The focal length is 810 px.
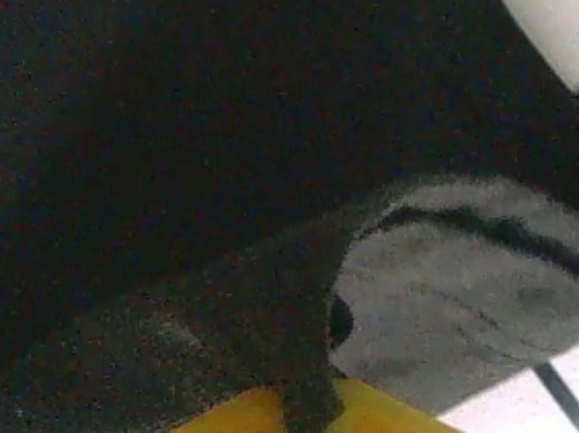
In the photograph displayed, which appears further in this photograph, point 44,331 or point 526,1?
point 44,331

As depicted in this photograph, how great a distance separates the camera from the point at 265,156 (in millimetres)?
167

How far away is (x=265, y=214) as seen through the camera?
6.66 inches

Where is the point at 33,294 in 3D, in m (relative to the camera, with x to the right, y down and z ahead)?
(-0.059, 0.018, 0.190)

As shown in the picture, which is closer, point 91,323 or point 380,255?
point 380,255

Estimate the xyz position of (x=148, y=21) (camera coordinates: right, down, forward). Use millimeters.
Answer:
(-29, -40, 165)

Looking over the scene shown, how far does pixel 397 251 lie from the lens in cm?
15.5

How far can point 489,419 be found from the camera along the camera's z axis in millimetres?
176

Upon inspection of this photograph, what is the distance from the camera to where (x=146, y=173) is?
6.89 inches

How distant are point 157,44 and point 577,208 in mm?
89

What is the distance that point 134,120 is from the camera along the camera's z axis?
0.172 meters

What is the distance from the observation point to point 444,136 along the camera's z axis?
0.154 metres

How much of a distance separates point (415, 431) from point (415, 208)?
0.249 ft

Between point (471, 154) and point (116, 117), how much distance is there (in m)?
0.075

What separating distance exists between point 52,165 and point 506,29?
101 mm

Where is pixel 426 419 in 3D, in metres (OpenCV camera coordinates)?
(0.014, 0.020, 0.084)

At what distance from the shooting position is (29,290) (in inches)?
7.49

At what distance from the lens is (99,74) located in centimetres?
17.1

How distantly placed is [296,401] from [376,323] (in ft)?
0.262

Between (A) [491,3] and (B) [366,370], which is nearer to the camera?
(A) [491,3]
